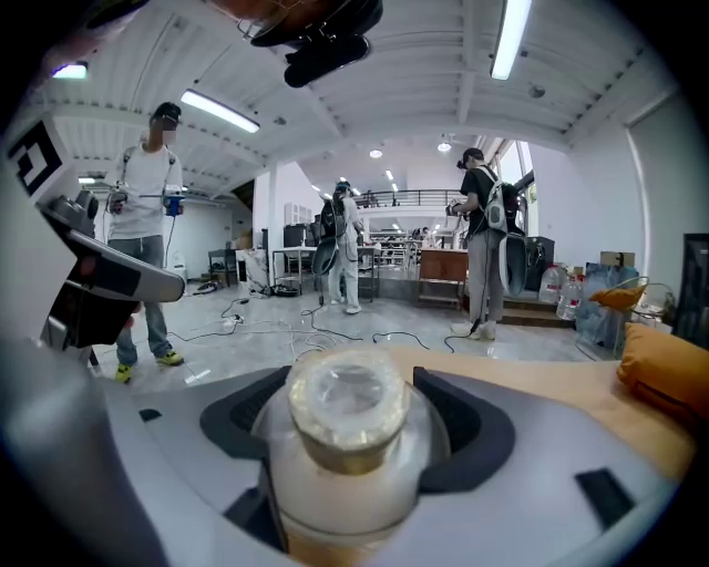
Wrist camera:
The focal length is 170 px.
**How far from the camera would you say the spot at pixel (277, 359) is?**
Somewhere near 94.8cm.

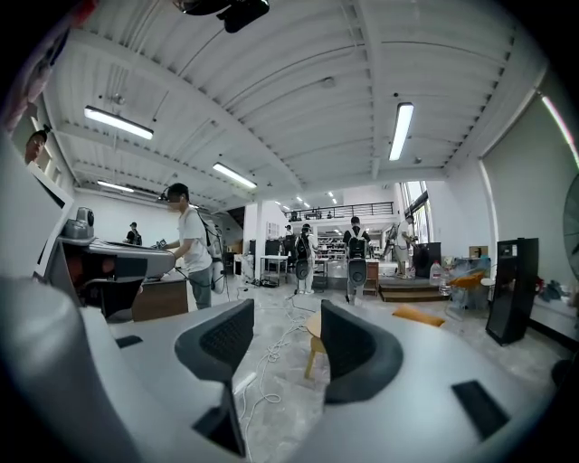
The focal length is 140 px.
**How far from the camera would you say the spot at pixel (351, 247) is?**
Somewhere near 206.7cm.

